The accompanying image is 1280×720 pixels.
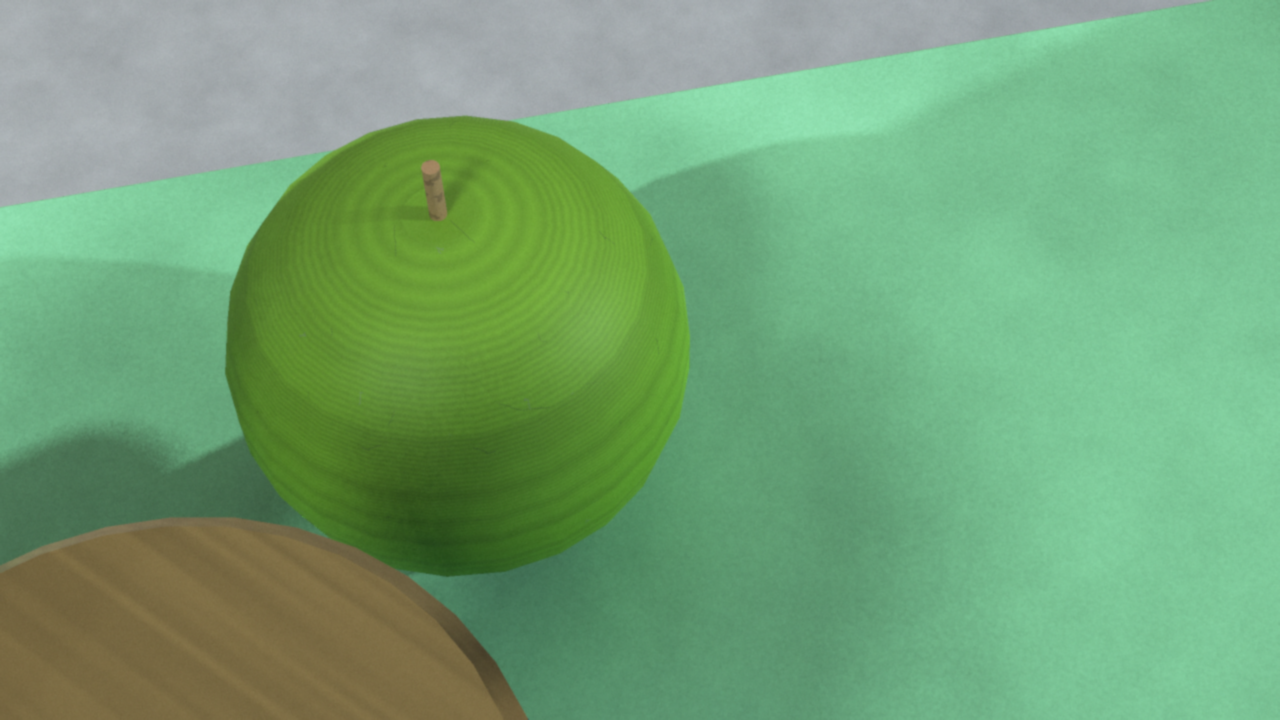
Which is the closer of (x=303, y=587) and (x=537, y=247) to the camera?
(x=303, y=587)

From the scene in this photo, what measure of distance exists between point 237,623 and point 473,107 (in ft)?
4.529

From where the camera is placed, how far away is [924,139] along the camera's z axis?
351 millimetres

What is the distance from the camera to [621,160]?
13.73 inches

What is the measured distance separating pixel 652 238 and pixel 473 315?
35 millimetres

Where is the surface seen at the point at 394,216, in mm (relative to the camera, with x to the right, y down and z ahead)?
(-34, -20, 260)

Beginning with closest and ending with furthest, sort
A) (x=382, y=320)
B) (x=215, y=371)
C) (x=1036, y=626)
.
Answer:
1. (x=382, y=320)
2. (x=1036, y=626)
3. (x=215, y=371)

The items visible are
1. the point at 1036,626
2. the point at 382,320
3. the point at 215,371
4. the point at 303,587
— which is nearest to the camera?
the point at 303,587

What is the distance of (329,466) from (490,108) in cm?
127.3

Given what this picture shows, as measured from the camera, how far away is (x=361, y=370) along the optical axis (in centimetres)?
25.4

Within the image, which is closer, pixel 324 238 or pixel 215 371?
pixel 324 238

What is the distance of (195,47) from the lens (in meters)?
1.554

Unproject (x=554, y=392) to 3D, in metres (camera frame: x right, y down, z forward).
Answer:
(-0.012, 0.004, 0.256)

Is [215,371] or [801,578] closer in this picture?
[801,578]

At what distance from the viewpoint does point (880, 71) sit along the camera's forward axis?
1.182 ft

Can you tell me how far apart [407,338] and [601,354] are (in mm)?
27

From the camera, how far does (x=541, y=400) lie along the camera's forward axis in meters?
0.255

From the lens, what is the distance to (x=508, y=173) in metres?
0.265

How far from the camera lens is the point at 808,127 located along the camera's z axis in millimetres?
353

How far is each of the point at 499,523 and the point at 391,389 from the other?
0.026 metres

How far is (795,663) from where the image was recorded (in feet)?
0.957

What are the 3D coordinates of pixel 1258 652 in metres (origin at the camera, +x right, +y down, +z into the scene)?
(0.097, 0.046, 0.292)

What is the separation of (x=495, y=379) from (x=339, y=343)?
2.2 centimetres
